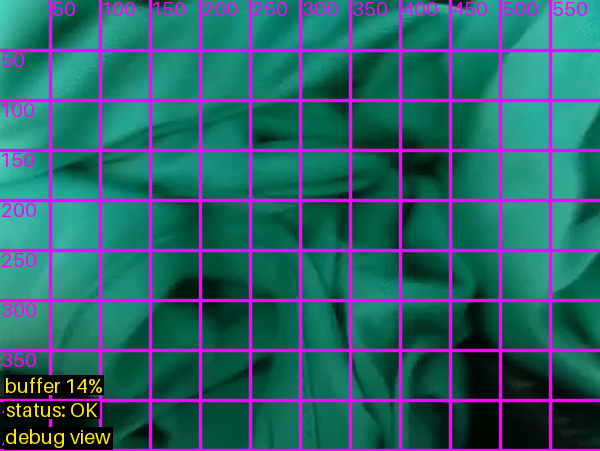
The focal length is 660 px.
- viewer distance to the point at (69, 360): 98 millimeters
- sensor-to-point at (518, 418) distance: 100 millimeters
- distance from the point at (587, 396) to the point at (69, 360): 78 millimeters
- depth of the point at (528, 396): 100 millimeters
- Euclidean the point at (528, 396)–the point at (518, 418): 4 millimeters
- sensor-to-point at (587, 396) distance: 99 millimeters
